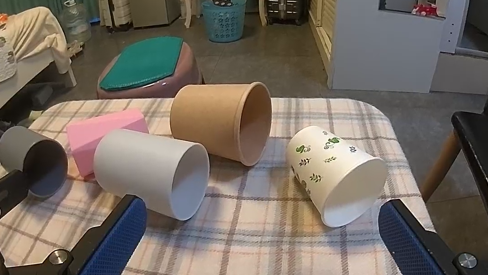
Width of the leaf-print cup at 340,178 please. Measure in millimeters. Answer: 60mm
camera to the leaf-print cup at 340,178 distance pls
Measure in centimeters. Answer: 19.9cm
